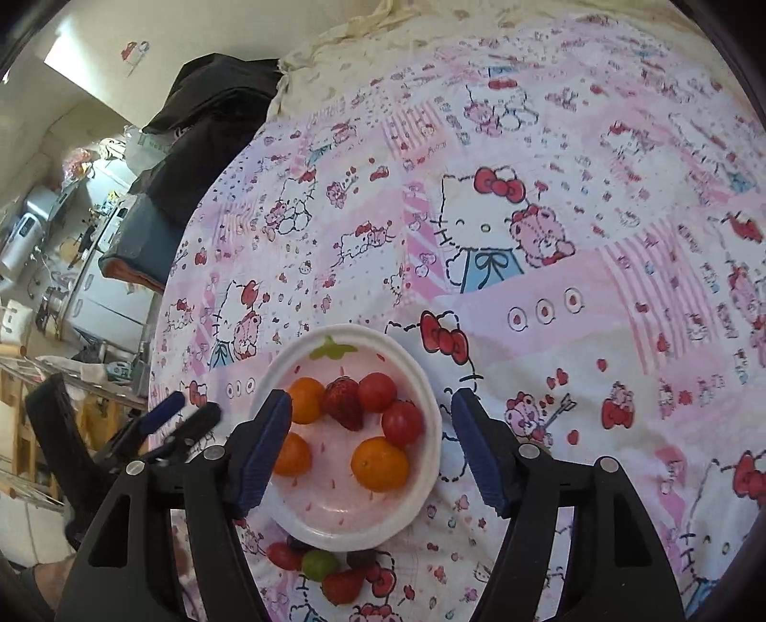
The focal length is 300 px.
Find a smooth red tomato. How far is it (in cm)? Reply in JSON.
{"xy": [402, 419], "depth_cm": 19.7}
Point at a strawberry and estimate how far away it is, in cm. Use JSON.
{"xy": [341, 405], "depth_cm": 23.3}
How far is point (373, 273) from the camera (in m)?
0.277
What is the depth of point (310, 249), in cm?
34.7
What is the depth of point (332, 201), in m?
0.366
